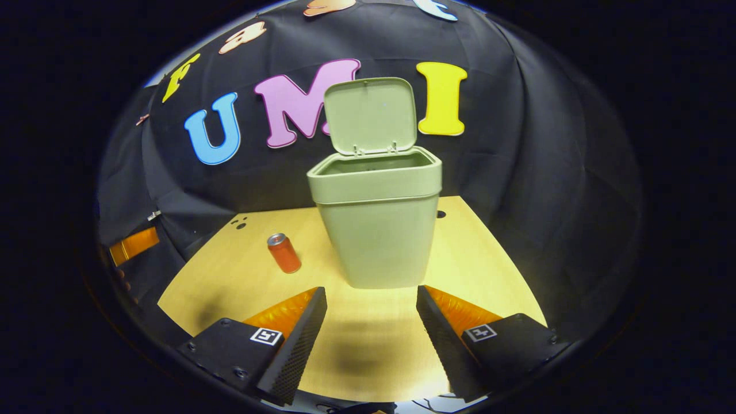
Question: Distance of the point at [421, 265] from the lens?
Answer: 33.7 centimeters.

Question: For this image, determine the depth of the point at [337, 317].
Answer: 31.8 centimeters.

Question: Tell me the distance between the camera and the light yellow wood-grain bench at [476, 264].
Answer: 38.7 centimeters.

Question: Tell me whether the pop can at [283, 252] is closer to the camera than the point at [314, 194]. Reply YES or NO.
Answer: NO.

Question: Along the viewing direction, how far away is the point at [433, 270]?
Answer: 40.3 centimeters.

